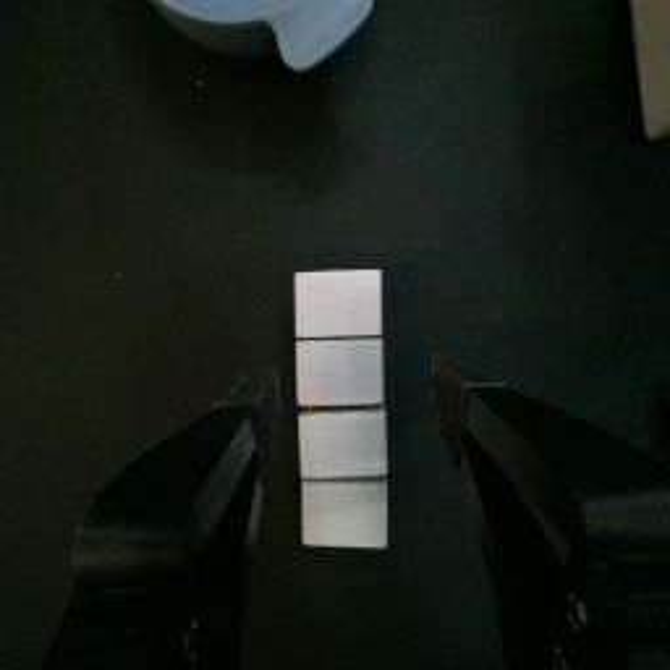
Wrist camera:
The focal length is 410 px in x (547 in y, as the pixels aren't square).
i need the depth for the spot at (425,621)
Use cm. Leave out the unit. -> 19.8
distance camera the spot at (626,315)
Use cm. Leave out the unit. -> 19.4
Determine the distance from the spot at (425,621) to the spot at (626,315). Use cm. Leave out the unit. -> 14.6
